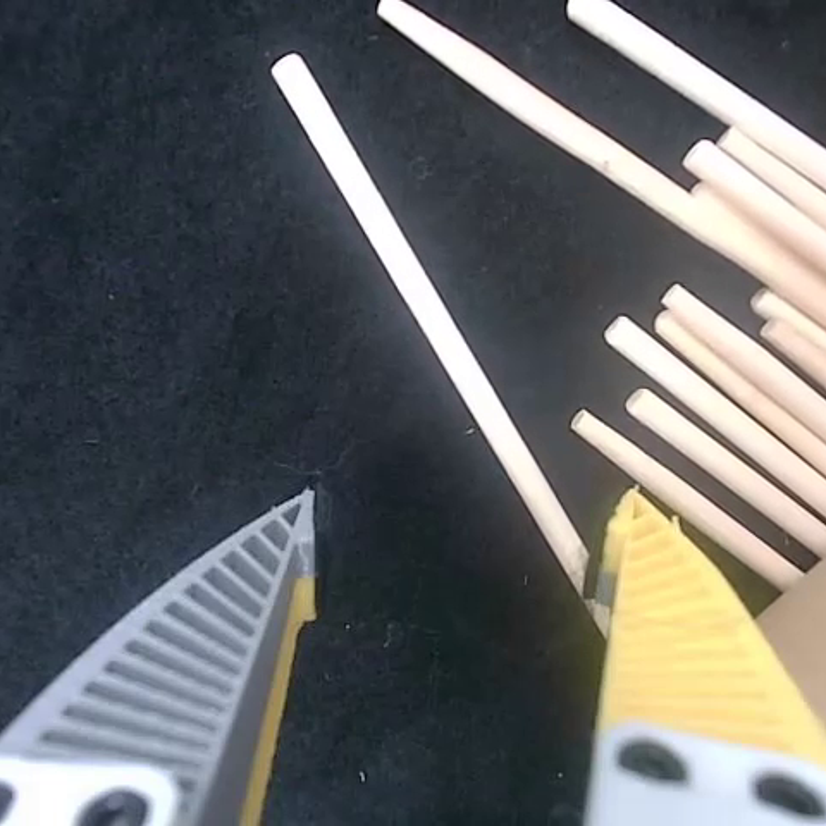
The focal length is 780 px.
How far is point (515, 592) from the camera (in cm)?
14.9
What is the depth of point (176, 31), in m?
0.14
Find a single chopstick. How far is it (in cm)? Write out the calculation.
Pixel: (425, 312)
Edge pixels: (282, 58), (584, 575)
Apparent span = √((584 − 282)² + (575 − 58)²) = 599 px
True span ≈ 11.0 cm
Depth = focal length × true span ÷ apparent span = 780 × 11.0 ÷ 599 = 14.3 cm
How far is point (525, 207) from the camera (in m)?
0.14
